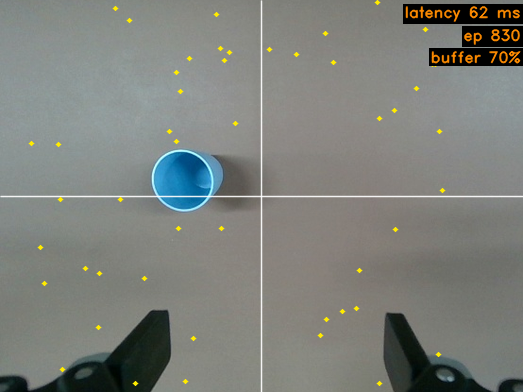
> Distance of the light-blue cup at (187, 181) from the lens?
0.550 metres
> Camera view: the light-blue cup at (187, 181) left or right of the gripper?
left
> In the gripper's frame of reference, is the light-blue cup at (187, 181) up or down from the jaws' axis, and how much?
up by 0.023 metres
